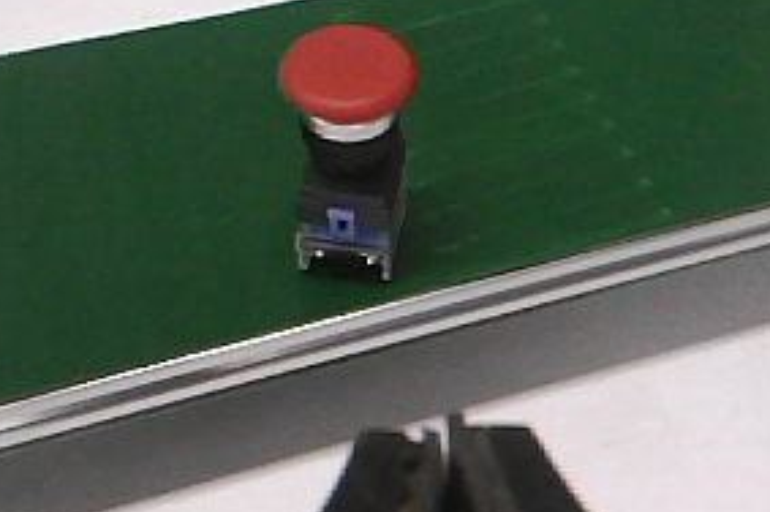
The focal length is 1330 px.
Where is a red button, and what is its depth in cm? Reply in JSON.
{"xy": [346, 72], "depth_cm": 35.9}
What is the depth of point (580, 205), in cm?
43.8
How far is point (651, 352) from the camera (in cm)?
48.5
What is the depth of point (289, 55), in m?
0.363
